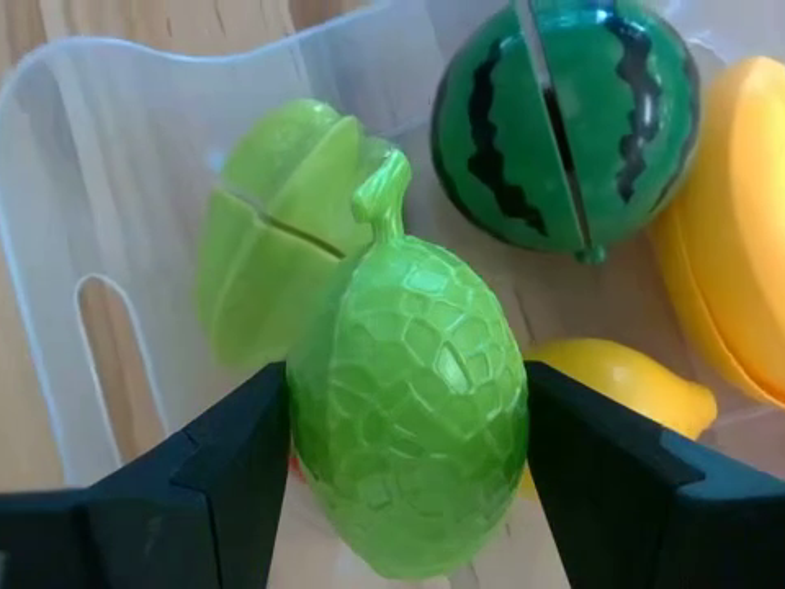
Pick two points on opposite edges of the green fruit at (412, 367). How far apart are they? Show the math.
True size: about 4.4 cm
Endpoints: (295, 444), (500, 310)
Size in the image = sqrt((500 - 295)^2 + (444 - 310)^2) = 245 px
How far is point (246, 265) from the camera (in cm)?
13.8
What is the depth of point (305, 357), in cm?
9.3
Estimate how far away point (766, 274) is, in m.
0.127
